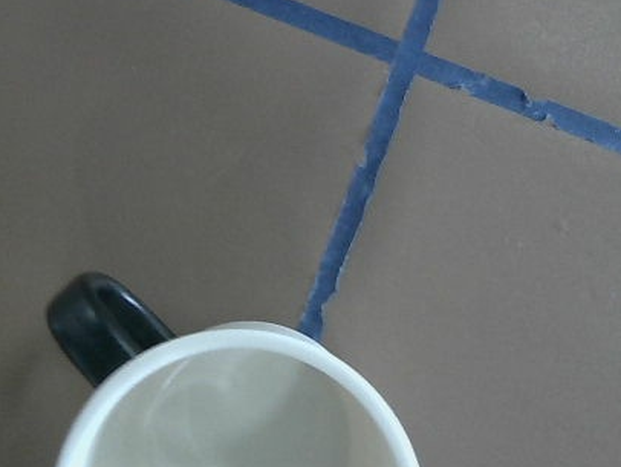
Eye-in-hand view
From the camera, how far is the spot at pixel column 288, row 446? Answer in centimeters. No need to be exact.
27 centimeters from the camera.

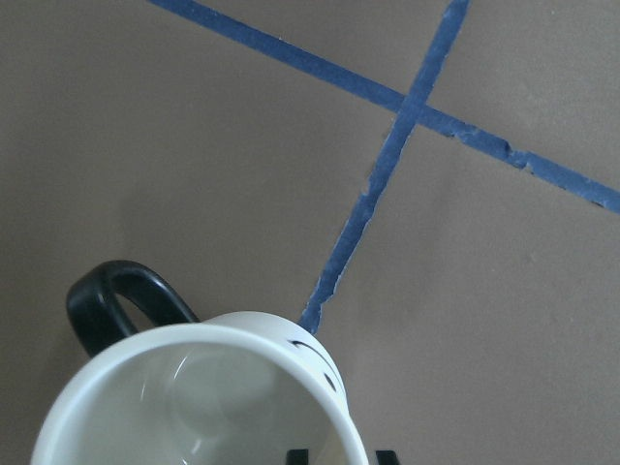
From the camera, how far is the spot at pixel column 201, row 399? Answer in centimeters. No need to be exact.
20 centimeters from the camera.

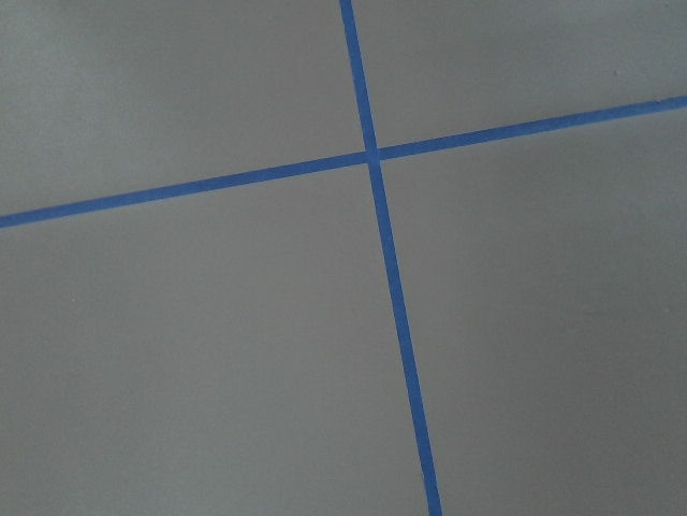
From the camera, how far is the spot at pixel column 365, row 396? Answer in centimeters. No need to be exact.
40 centimeters from the camera.

